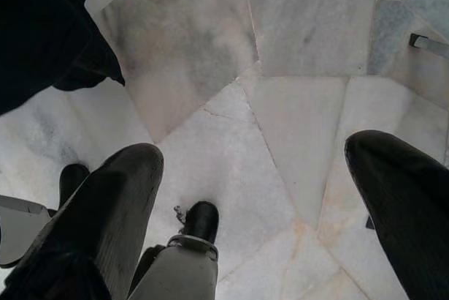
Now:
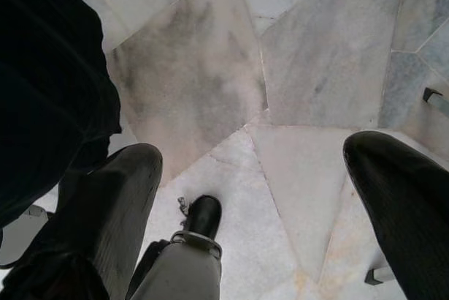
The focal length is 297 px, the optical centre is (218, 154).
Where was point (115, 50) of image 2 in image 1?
[104, 9]
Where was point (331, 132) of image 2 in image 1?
[322, 80]
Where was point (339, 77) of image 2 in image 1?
[327, 26]
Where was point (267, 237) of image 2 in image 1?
[264, 187]
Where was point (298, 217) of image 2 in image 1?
[293, 166]
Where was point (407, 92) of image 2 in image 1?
[393, 38]
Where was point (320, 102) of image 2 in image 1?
[310, 52]
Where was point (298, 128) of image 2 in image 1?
[289, 78]
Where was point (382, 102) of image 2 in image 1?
[370, 49]
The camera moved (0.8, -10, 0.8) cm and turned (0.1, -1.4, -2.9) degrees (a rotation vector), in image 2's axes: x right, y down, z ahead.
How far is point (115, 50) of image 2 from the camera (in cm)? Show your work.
Match in image 1: (104, 9)
Lens distortion: small
Corrected for the turn = (104, 9) rotated by (-0.1, 1.4, 2.9) degrees = (120, 6)
Parallax in y = 6 − 50 = -44 px
Pixels from centre = 6 − 154 = -148 px
Depth = (focal length × move down − pixels from centre × move ahead) ÷ parallax = (297 × (-10) − (-148) × 0.8) ÷ (-44) = (-2970 − (-118.4)) ÷ (-44) = -2851.6 ÷ (-44) = 64.8 cm
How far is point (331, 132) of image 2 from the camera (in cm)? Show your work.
Match in image 1: (322, 80)
Lens distortion: small
Corrected for the turn = (322, 80) rotated by (-0.1, 1.4, 2.9) degrees = (334, 85)
Parallax in y = 85 − 132 = -47 px
Pixels from centre = 85 − 154 = -69 px
Depth = (focal length × move down − pixels from centre × move ahead) ÷ parallax = (297 × (-10) − (-69) × 0.8) ÷ (-47) = (-2970 − (-55.2)) ÷ (-47) = -2914.8 ÷ (-47) = 62.0 cm
